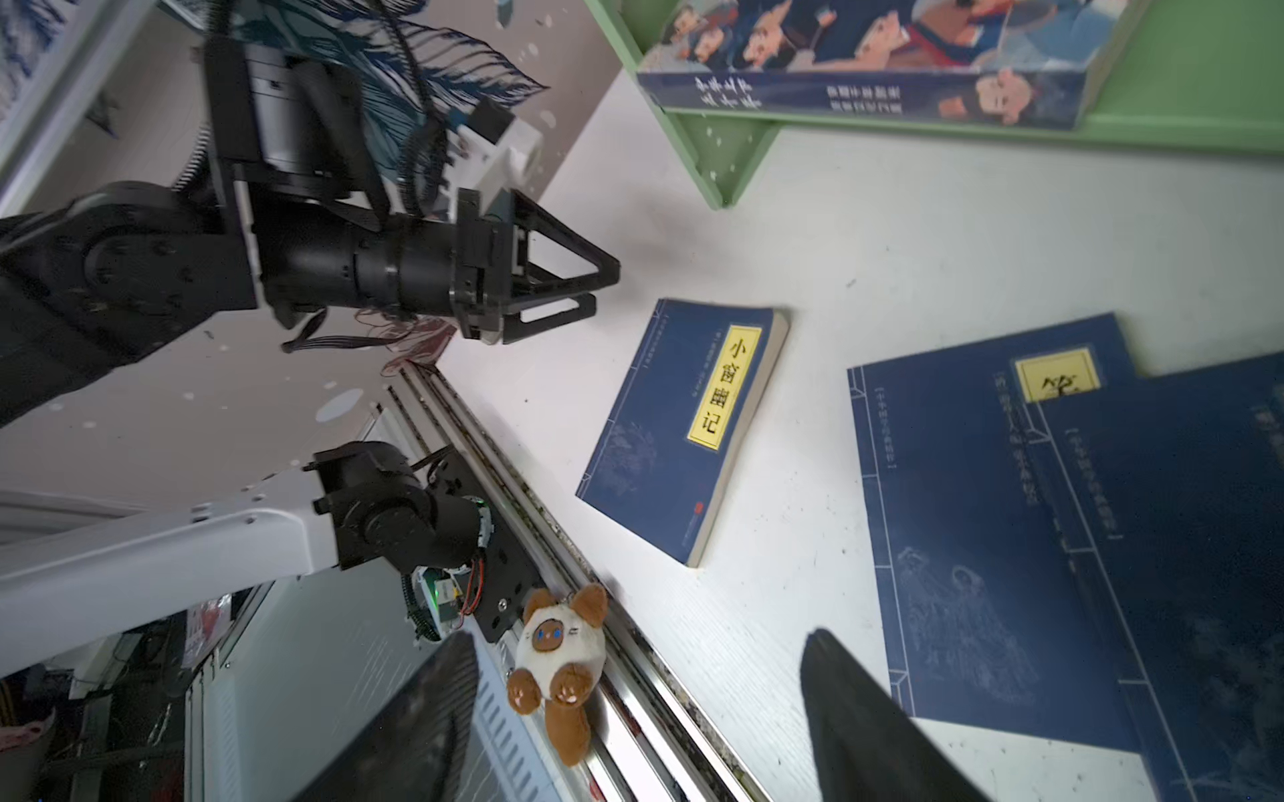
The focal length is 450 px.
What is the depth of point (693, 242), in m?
0.430
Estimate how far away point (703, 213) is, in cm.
43.5
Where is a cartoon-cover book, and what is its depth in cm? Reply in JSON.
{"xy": [1000, 62], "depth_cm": 16.7}
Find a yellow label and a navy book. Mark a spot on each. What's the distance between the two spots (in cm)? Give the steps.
Yellow label: pixel (729, 371), depth ≈ 34.4 cm
Navy book: pixel (653, 482), depth ≈ 35.2 cm
Gap in the image plane ≈ 9.9 cm
Depth gap = 35.2 − 34.4 = 0.8 cm
Distance = √(gap in the image plane² + depth gap²) = √(9.9² + 0.8²) = 9.9 cm
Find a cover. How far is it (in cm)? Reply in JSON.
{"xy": [1157, 458], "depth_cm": 20.2}
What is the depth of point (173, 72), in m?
0.411
